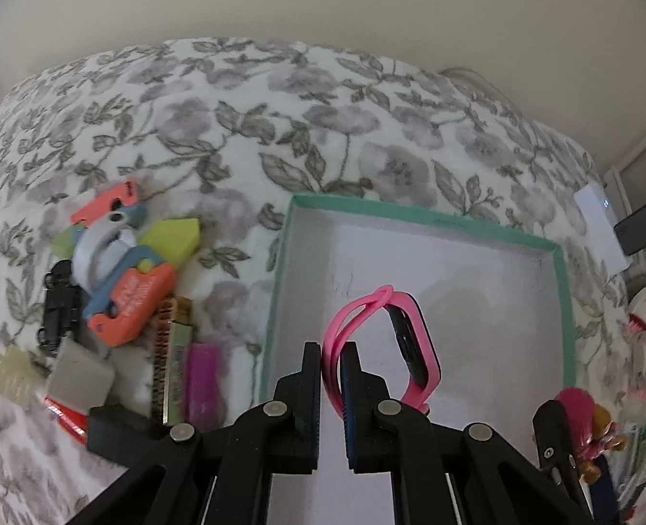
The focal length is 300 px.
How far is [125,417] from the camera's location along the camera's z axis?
0.433 feet

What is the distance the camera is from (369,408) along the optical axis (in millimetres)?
76

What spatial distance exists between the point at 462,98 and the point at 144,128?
369 millimetres

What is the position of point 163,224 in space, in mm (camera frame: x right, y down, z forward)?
(-114, -28, 189)

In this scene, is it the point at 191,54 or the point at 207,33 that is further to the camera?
the point at 207,33

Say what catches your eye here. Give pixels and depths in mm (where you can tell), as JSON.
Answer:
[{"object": "teal-rimmed box", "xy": [424, 212], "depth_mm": 196}, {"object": "pink watch band", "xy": [417, 330]}, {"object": "floral bedspread", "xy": [240, 103], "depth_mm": 261}]

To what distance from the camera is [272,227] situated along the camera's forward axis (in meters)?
0.214

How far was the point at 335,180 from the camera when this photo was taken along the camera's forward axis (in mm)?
233

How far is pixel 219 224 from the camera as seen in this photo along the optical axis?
21.1cm

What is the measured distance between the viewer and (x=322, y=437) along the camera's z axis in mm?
160

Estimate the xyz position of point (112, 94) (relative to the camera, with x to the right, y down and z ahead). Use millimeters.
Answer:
(-275, -224, 269)

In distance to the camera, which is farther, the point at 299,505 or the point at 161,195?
the point at 161,195

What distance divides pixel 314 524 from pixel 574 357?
0.228m

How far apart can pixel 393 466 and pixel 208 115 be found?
12.00 inches

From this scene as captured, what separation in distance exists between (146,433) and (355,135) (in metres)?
0.277

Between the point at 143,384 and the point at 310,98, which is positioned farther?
the point at 310,98

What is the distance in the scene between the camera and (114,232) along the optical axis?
0.161m

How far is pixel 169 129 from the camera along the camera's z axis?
0.243 meters
